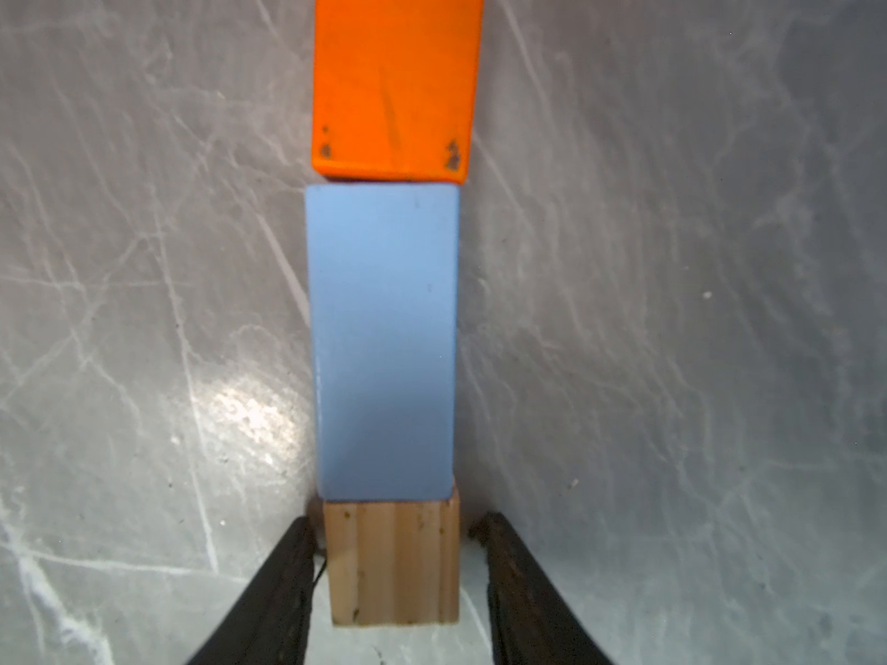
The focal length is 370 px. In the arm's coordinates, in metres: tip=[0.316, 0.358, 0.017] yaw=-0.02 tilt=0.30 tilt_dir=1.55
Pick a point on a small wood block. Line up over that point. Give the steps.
Small wood block: pixel (394, 564)
Going straight down, the gripper lands at: (404, 537)
Error right in the picture: about -0.002 m
Error up in the picture: about 0.003 m
Picture right, in the arm's axes = (cos(yaw), sin(yaw)) = (cos(-0.02), sin(-0.02)) = (1.000, -0.020)
Picture up, in the arm's axes = (-sin(yaw), cos(yaw)) = (0.020, 1.000)
Move = error right * picture right + error up * picture up = -0.002 * (1.000, -0.020) + 0.003 * (0.020, 1.000) = (-0.002, 0.003) m
Goal = tip + move = (0.316, 0.358) + (-0.002, 0.003) = (0.314, 0.361) m
Length of the move = sqrt((-0.002)^2 + 0.003^2) = 0.004 m
Lined up to begin with (within 0.02 m)? 0.004 < 0.02, so yes
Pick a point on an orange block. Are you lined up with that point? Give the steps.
Orange block: pixel (394, 86)
Going straight down, the gripper lands at: (404, 537)
Error right in the picture: about -0.002 m
Error up in the picture: about 0.093 m
Picture right, in the arm's axes = (cos(yaw), sin(yaw)) = (cos(-0.02), sin(-0.02)) = (1.000, -0.020)
Picture up, in the arm's axes = (-sin(yaw), cos(yaw)) = (0.020, 1.000)
Move = error right * picture right + error up * picture up = -0.002 * (1.000, -0.020) + 0.093 * (0.020, 1.000) = (0.000, 0.093) m
Goal = tip + move = (0.316, 0.358) + (0.000, 0.093) = (0.316, 0.451) m
Length of the move = sqrt(0.000^2 + 0.093^2) = 0.093 m
Lined up (within 0.02 m)? 0.093 >= 0.02, so no
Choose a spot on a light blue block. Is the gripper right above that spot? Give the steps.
Light blue block: pixel (384, 345)
Going straight down, the gripper lands at: (404, 537)
Error right in the picture: about -0.004 m
Error up in the picture: about 0.049 m
Picture right, in the arm's axes = (cos(yaw), sin(yaw)) = (cos(-0.02), sin(-0.02)) = (1.000, -0.020)
Picture up, in the arm's axes = (-sin(yaw), cos(yaw)) = (0.020, 1.000)
Move = error right * picture right + error up * picture up = -0.004 * (1.000, -0.020) + 0.049 * (0.020, 1.000) = (-0.003, 0.049) m
Goal = tip + move = (0.316, 0.358) + (-0.003, 0.049) = (0.313, 0.407) m
Length of the move = sqrt((-0.003)^2 + 0.049^2) = 0.049 m
Lined up (within 0.02 m)? 0.049 >= 0.02, so no
